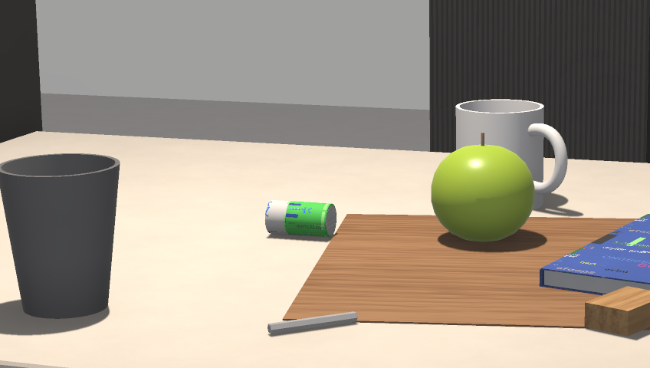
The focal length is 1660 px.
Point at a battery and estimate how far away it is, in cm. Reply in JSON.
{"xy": [300, 218], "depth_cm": 127.4}
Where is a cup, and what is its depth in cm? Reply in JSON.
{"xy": [61, 231], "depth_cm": 106.1}
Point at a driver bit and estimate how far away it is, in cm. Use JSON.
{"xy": [312, 322], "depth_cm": 104.4}
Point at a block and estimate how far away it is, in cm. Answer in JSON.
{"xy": [619, 311], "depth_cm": 101.8}
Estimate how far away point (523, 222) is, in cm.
124.5
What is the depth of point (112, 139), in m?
1.721
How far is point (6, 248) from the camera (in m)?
1.271
